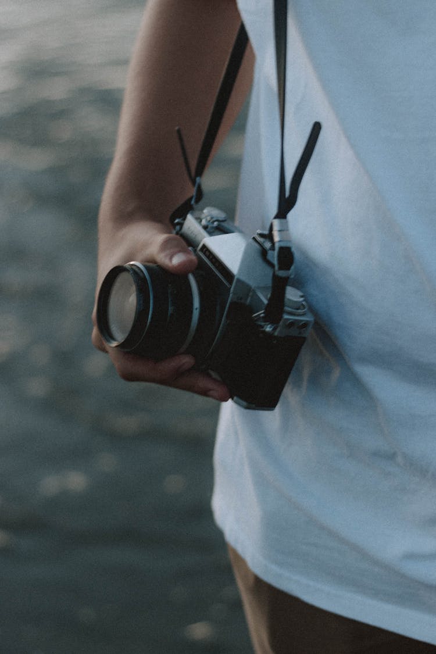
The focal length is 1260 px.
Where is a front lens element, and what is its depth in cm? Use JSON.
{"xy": [122, 306], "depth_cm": 87.4}
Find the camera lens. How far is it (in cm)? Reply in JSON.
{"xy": [150, 310], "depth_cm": 84.9}
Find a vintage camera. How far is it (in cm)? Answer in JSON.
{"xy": [211, 311], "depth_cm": 87.0}
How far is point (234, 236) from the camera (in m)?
0.86
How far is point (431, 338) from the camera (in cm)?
71.4
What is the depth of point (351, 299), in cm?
74.3
